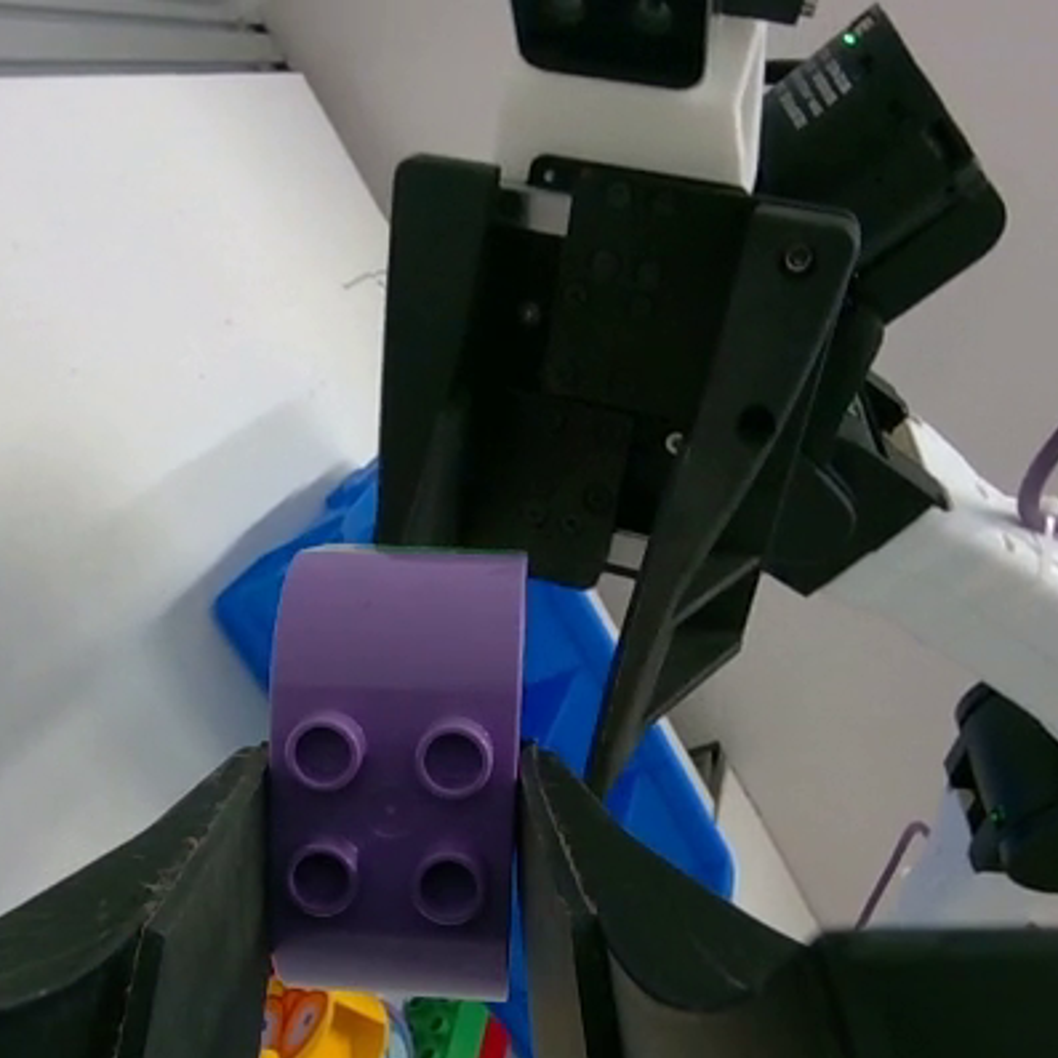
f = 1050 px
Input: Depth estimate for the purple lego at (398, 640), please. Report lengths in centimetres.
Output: 13.1 cm
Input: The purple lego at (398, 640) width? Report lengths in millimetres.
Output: 30 mm
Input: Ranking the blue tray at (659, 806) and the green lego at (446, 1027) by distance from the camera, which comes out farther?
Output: the blue tray
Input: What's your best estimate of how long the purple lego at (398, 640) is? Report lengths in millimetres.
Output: 57 mm
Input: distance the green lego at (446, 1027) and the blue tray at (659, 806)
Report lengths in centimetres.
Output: 25.5 cm
